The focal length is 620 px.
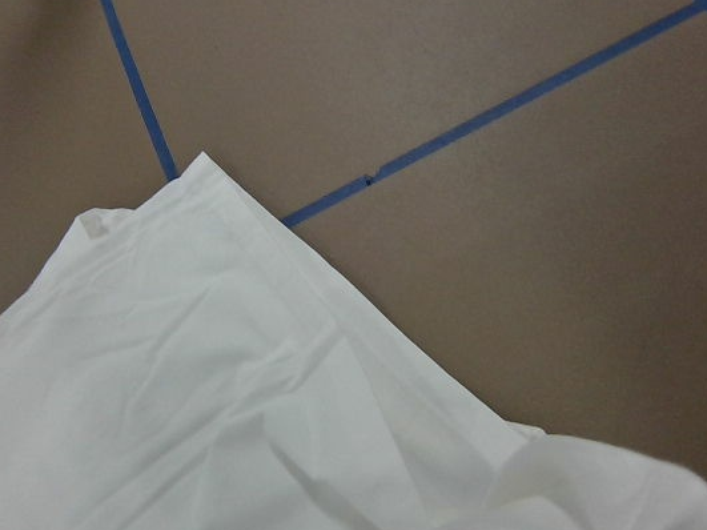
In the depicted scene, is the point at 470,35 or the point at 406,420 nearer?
the point at 406,420

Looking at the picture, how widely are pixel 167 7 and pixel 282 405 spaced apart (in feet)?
1.261

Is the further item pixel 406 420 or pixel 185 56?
pixel 185 56

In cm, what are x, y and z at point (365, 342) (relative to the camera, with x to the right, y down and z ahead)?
(0.7, 4.7, 37.5)

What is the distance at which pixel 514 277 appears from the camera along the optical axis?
1.222ft

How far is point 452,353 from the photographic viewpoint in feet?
1.188

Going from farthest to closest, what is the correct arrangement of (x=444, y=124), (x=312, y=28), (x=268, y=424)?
(x=312, y=28)
(x=444, y=124)
(x=268, y=424)

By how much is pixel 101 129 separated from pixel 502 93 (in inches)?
12.58

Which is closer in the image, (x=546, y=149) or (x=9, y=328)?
(x=546, y=149)

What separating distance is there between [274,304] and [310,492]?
118mm

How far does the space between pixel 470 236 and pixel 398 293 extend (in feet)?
0.192

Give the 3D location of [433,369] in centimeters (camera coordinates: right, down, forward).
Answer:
(4.6, 6.1, 35.8)

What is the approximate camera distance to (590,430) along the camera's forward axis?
12.92 inches

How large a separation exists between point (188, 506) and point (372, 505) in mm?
107

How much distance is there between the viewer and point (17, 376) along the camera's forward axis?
41.7 centimetres

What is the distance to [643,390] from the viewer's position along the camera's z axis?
0.330m

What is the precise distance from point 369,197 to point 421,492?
19.1 centimetres

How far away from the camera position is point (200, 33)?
0.525m

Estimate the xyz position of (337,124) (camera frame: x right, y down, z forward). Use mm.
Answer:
(-12, -103, 450)

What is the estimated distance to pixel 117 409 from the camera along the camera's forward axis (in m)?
0.391

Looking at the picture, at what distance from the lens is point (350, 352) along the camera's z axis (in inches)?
14.73

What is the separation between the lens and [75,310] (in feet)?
1.404

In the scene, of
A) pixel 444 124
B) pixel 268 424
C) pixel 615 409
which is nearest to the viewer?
pixel 615 409
